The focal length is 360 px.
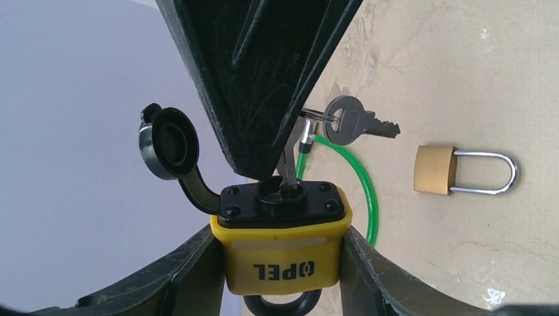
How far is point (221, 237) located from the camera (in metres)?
0.119

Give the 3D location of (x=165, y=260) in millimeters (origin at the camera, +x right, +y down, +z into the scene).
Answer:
(-32, 29, 100)

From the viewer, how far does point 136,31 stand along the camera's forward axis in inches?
27.93

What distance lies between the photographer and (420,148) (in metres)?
0.424

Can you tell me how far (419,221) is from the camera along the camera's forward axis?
431 mm

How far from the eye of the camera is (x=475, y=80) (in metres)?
0.390

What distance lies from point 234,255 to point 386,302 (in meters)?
0.062

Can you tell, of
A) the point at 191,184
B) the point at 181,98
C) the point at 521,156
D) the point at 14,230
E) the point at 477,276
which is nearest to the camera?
the point at 191,184

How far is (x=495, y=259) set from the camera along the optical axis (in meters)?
0.353

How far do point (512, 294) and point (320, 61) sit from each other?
0.359 metres

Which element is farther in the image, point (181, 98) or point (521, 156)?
point (181, 98)

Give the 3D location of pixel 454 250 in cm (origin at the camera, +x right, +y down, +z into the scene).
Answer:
(19.9, 10.6, 39.0)

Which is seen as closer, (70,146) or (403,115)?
(403,115)

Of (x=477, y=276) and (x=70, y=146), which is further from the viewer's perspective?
(x=70, y=146)

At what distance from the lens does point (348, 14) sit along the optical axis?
3.95 inches

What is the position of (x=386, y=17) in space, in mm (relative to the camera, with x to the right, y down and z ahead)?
(153, -202, 507)

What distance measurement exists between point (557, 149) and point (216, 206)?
34.6 centimetres

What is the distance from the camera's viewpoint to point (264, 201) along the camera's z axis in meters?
0.120

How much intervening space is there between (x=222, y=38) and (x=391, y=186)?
1.360 ft

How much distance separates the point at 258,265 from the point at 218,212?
0.075ft

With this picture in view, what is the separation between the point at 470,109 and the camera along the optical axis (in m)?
0.391

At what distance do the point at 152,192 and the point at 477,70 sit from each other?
59.1cm

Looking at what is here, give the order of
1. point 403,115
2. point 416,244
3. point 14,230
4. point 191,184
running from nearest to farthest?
point 191,184 → point 416,244 → point 403,115 → point 14,230
